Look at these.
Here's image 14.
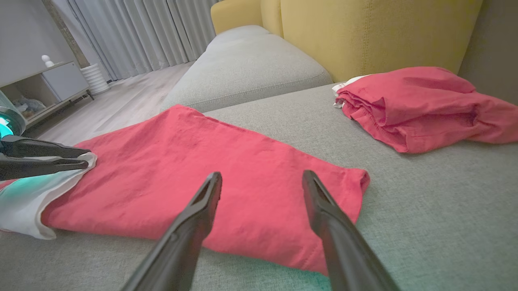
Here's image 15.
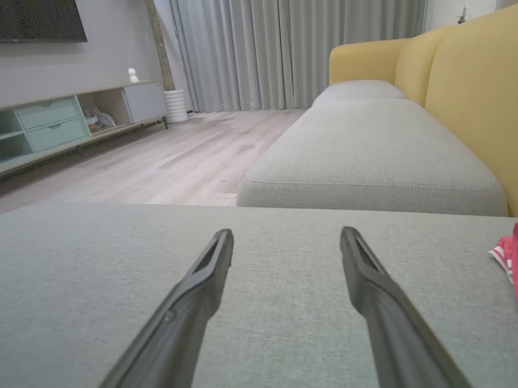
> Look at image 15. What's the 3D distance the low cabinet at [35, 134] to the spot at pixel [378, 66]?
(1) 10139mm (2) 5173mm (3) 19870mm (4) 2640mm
4
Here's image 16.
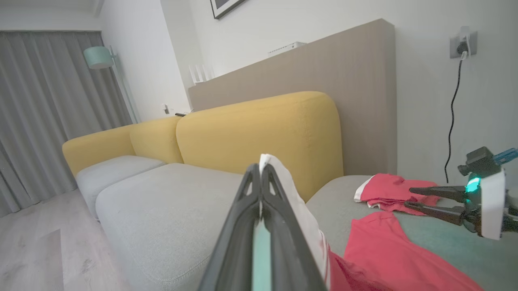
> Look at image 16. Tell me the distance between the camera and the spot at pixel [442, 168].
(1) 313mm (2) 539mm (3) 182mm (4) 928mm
4
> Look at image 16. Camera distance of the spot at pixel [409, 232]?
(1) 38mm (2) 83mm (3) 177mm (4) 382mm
4
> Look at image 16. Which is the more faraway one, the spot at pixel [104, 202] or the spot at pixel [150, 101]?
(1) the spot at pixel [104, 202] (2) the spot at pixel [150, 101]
2
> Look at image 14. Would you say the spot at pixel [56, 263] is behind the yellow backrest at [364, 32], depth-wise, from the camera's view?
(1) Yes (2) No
2
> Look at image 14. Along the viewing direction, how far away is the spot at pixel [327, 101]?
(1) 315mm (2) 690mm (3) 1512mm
1
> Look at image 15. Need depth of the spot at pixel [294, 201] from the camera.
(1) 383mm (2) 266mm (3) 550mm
3
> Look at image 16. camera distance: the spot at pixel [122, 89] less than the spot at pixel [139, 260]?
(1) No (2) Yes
1
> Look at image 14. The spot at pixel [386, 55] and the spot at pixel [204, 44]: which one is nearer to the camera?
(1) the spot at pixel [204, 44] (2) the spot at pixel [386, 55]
2
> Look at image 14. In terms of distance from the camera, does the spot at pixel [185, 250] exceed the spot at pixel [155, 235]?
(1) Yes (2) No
2
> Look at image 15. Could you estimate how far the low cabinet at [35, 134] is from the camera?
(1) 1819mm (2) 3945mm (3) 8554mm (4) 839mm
1
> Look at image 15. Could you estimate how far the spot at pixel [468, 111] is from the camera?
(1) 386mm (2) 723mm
2
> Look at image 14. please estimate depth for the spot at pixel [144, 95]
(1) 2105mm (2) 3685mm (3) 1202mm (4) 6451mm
1
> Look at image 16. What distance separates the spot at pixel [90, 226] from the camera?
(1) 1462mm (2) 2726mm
1
